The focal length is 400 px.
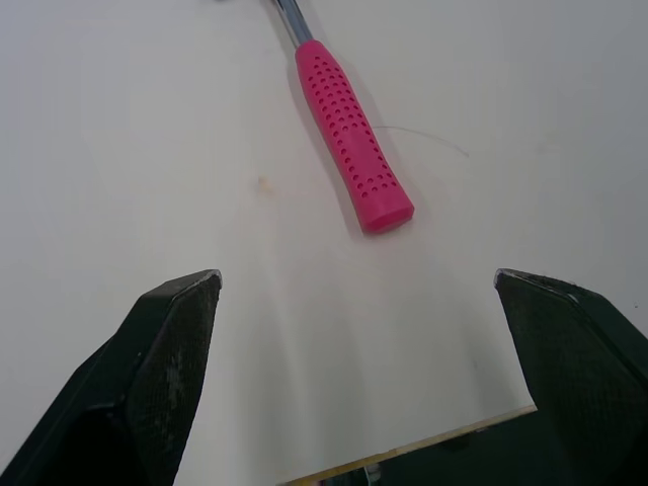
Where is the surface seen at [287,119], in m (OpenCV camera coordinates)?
(-0.020, -0.063, 0.201)

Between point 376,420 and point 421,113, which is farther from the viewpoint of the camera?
point 421,113

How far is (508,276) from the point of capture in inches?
3.78

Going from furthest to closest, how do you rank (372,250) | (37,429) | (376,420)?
(372,250) > (376,420) > (37,429)

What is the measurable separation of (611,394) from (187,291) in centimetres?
7.6

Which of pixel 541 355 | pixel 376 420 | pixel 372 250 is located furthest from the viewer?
pixel 372 250

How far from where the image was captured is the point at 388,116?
0.198 meters

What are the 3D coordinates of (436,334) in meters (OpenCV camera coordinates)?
(0.045, 0.037, 0.162)

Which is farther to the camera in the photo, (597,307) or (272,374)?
(272,374)

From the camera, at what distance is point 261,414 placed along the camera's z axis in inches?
6.08

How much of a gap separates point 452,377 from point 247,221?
109 millimetres

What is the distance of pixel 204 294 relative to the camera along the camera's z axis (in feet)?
0.291

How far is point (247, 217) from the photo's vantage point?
0.183 metres

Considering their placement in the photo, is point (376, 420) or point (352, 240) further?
point (352, 240)

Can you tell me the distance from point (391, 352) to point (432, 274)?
38 millimetres

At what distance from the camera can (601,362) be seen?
0.208 feet

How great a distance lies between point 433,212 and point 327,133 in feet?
0.204

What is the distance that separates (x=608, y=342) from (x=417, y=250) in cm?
11.4

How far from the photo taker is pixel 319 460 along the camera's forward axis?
150 mm

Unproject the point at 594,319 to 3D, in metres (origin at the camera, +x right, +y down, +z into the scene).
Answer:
(0.045, 0.013, 0.067)

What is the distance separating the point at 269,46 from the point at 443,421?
0.675ft

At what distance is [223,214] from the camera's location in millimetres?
183

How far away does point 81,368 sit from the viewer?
6.1cm
